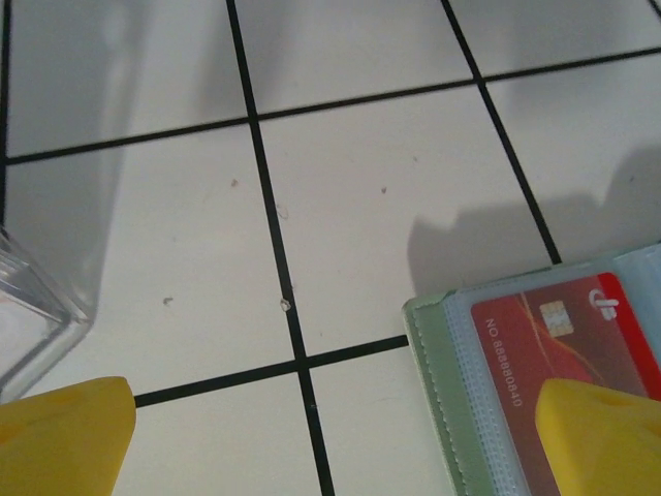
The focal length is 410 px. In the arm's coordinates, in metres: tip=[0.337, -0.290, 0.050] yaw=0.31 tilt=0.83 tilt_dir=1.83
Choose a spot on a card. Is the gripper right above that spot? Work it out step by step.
Card: pixel (537, 341)
Going straight down, the gripper lands at: (325, 401)
Error right in the image: about 0.067 m
Error up in the image: about 0.018 m
Image right, in the arm's axes = (cos(yaw), sin(yaw)) = (cos(0.31), sin(0.31)) = (0.952, 0.305)
Image up, in the arm's axes = (-sin(yaw), cos(yaw)) = (-0.305, 0.952)
Move = error right * image right + error up * image up = 0.067 * (0.952, 0.305) + 0.018 * (-0.305, 0.952) = (0.058, 0.038) m
Goal = tip + move = (0.337, -0.290) + (0.058, 0.038) = (0.395, -0.252) m
Distance to move = sqrt(0.058^2 + 0.038^2) = 0.069 m
Lined up (within 0.02 m)? 0.069 >= 0.02, so no
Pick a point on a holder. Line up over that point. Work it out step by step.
Holder: pixel (435, 403)
Going straight down, the gripper lands at: (325, 401)
Error right in the image: about 0.034 m
Error up in the image: about -0.001 m
Image right, in the arm's axes = (cos(yaw), sin(yaw)) = (cos(0.31), sin(0.31)) = (0.952, 0.305)
Image up, in the arm's axes = (-sin(yaw), cos(yaw)) = (-0.305, 0.952)
Move = error right * image right + error up * image up = 0.034 * (0.952, 0.305) + (-0.001) * (-0.305, 0.952) = (0.033, 0.009) m
Goal = tip + move = (0.337, -0.290) + (0.033, 0.009) = (0.370, -0.281) m
Distance to move = sqrt(0.033^2 + 0.009^2) = 0.034 m
Lined up before moving (within 0.02 m)? 0.034 >= 0.02, so no
